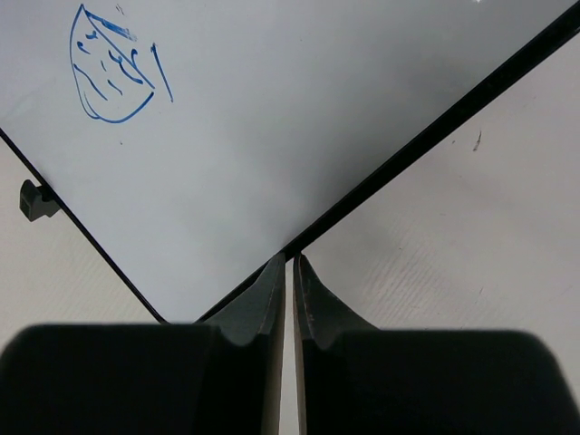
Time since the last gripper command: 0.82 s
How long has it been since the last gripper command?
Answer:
It has been 0.82 seconds since the last gripper command.
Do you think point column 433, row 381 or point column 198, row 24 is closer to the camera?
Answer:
Point column 433, row 381
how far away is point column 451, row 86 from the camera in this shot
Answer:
9.6 centimetres
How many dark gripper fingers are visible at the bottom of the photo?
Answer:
There are two gripper fingers.
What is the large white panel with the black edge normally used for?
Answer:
Writing and drawing with markers
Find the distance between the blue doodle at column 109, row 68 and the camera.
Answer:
15.5 centimetres
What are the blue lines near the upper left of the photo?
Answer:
A hand-drawn marker doodle
